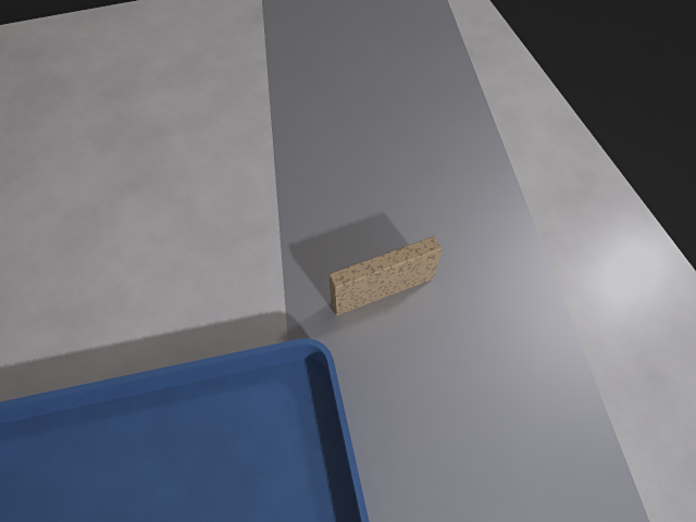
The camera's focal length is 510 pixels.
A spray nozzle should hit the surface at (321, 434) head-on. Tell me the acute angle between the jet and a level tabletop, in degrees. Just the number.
90

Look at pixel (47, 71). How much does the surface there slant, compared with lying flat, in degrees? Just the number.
0

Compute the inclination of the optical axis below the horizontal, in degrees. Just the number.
59

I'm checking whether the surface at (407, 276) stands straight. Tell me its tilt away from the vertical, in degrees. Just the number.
0

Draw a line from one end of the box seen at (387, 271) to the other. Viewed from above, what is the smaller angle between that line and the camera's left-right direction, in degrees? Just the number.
23

